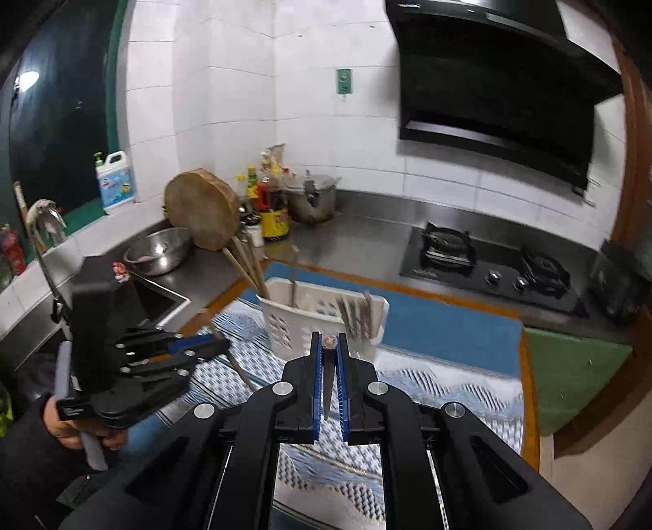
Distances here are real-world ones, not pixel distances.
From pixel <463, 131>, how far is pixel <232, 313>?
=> 1.026 m
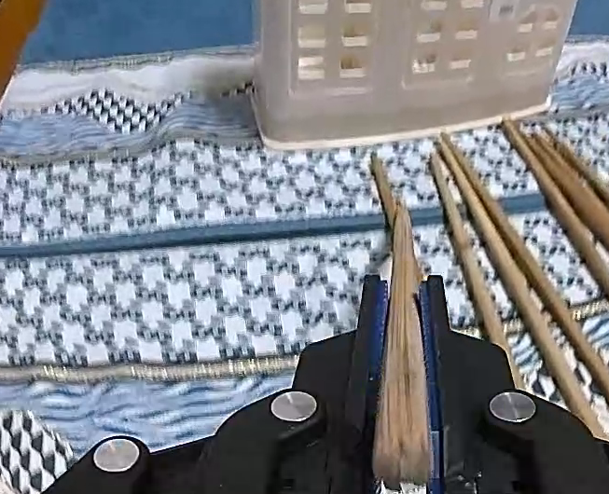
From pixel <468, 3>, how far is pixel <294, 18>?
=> 0.092 m
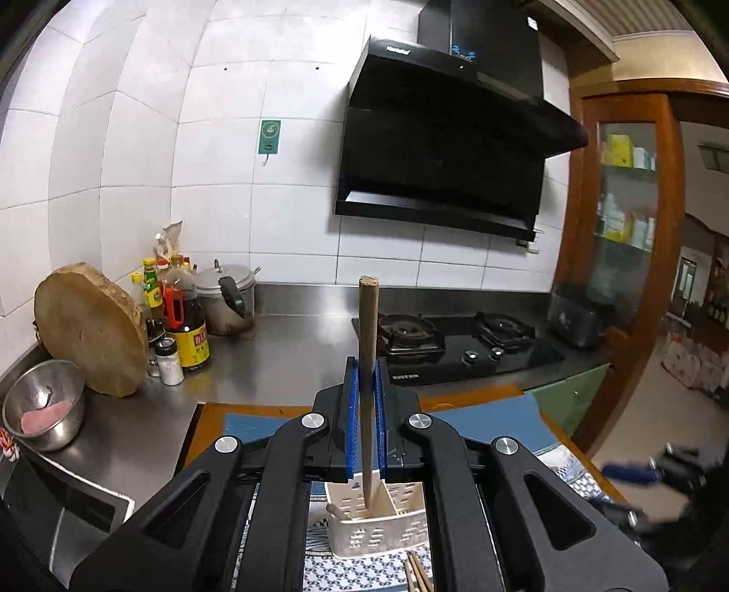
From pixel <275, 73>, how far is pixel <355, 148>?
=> 0.444 m
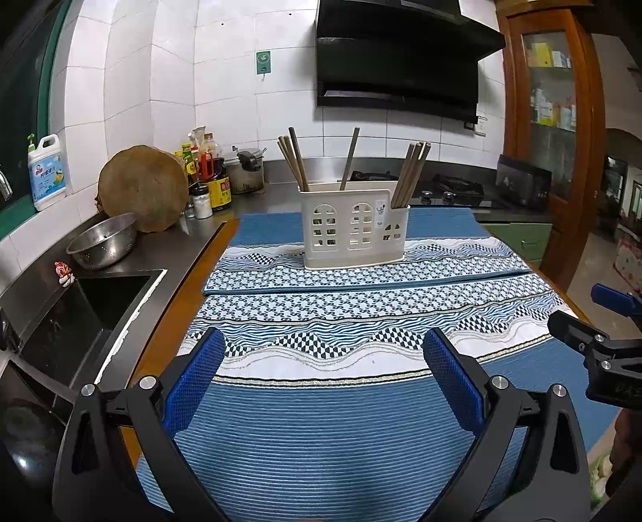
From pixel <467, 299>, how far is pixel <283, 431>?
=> 0.333 m
